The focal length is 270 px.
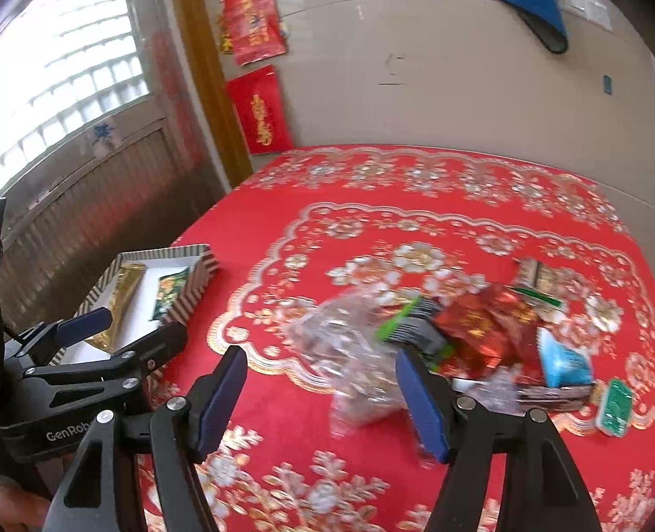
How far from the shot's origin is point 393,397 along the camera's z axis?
157mm

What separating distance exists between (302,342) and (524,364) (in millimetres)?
197

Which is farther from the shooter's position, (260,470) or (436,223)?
(436,223)

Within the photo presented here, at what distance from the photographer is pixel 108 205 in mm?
442

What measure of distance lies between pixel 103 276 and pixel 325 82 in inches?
24.80

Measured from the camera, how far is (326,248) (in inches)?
13.08

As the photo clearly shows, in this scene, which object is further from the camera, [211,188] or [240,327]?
[211,188]

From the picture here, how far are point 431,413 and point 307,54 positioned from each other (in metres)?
0.717

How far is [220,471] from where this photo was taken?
0.499 feet

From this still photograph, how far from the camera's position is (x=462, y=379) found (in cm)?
16.3

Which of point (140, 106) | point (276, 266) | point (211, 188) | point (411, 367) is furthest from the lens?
point (211, 188)

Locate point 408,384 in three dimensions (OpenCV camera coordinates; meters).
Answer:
(0.033, 0.047, 0.096)

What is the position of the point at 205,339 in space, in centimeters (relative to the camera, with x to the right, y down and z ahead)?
(-13.0, 7.7, 25.7)

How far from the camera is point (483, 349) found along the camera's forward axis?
0.173 metres

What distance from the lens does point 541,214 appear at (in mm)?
318

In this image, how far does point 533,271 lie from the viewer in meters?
0.218

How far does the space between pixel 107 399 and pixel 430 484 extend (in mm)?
193

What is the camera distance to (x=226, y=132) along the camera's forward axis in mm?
680

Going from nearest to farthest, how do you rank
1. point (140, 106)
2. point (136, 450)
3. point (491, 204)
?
point (136, 450)
point (491, 204)
point (140, 106)

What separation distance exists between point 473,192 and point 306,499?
1.498 feet

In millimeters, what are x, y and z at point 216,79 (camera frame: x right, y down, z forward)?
(-311, -540, 583)

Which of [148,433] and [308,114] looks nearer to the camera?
[148,433]

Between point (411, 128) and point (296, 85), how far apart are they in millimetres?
309
